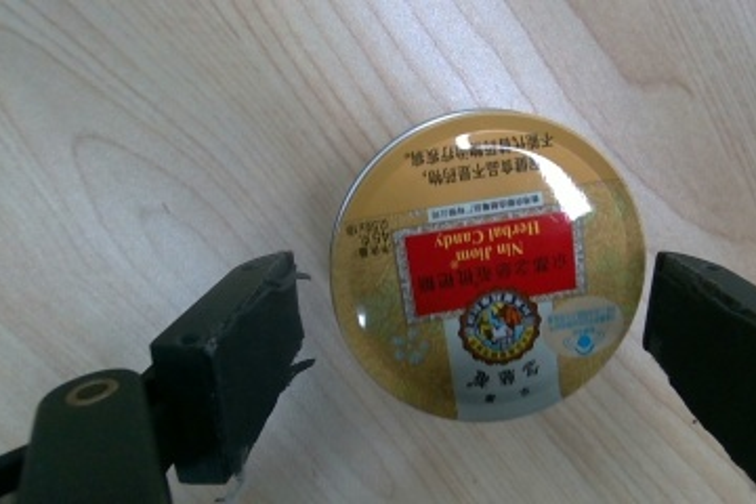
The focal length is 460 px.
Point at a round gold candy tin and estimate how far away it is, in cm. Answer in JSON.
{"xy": [488, 240], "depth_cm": 9.7}
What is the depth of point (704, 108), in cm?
11.9
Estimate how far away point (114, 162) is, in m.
0.106
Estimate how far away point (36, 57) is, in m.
0.100
